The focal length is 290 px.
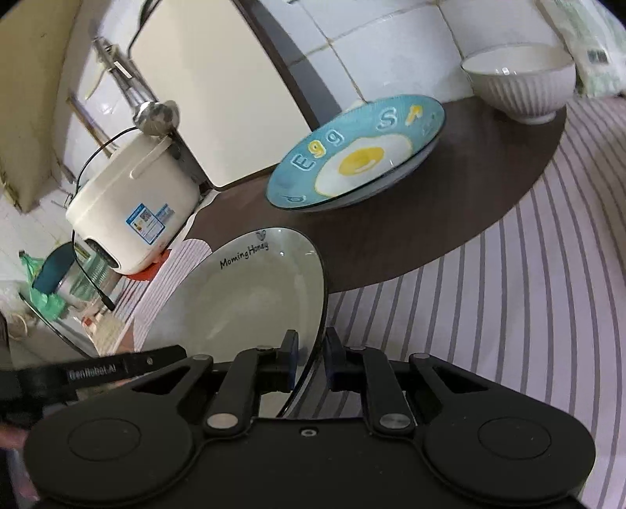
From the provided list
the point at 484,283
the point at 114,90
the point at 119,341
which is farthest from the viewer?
the point at 114,90

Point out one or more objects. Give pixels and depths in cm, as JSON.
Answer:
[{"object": "egg plate", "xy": [356, 156], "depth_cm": 29.3}, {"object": "cloth", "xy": [509, 293], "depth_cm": 12.2}]

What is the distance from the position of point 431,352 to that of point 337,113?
0.367 m

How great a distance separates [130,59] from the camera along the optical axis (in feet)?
1.205

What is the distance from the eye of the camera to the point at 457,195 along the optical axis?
0.185 meters

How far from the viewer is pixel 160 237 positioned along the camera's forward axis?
0.485 metres

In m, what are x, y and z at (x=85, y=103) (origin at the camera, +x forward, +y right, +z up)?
(0.526, -0.619, 0.468)

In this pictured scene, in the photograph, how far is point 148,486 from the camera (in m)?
0.034

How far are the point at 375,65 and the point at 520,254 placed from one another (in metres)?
0.302

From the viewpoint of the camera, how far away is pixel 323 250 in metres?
0.232

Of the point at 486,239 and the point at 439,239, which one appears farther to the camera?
the point at 439,239

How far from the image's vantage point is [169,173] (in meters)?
0.492

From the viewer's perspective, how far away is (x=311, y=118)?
0.344 m

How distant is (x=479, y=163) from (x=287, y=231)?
0.163 metres

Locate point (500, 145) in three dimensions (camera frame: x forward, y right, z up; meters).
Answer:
(0.189, 0.162, 0.106)

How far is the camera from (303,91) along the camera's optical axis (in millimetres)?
365

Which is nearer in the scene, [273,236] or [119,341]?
[273,236]

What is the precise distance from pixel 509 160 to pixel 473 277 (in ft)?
0.379
